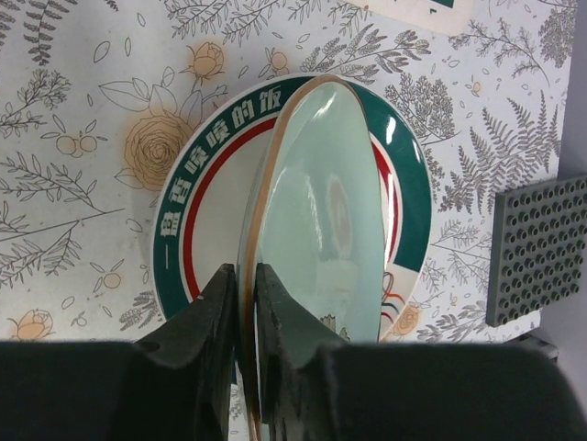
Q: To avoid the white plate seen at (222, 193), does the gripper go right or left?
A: right
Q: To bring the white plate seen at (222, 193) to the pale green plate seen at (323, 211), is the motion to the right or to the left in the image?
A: right
